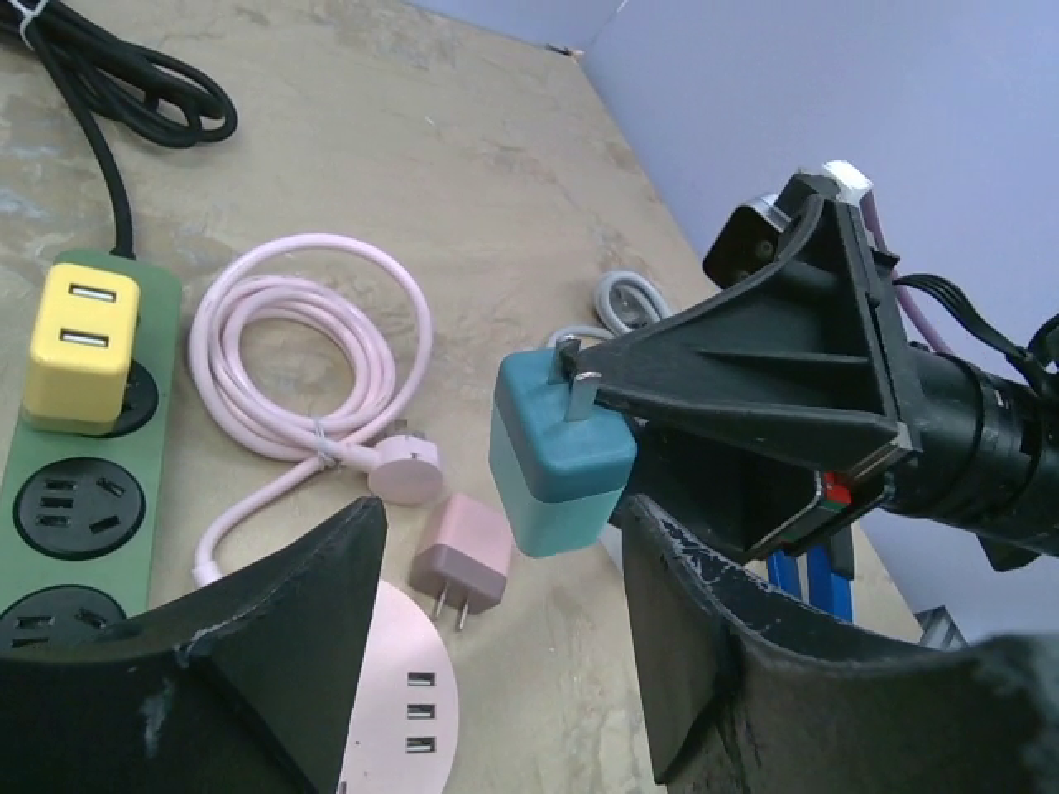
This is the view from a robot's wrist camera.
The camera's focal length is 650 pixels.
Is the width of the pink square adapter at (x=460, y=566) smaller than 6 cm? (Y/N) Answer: Y
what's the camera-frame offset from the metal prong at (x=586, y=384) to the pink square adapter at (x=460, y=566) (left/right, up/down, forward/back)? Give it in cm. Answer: left 5 cm / down 8 cm / forward 14 cm
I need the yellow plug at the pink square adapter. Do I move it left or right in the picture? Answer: right
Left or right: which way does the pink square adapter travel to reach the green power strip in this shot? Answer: left
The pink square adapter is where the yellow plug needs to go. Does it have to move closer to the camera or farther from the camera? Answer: farther
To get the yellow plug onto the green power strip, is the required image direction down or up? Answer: down
